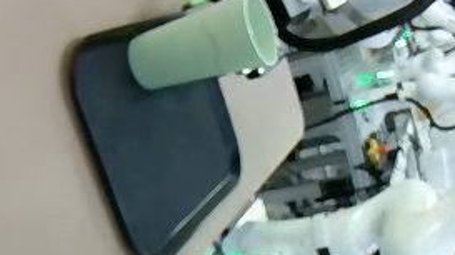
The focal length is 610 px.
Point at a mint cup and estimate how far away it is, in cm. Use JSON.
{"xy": [222, 39], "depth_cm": 62.8}
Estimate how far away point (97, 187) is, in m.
0.61
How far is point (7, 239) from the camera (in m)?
0.49
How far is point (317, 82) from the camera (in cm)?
273.0
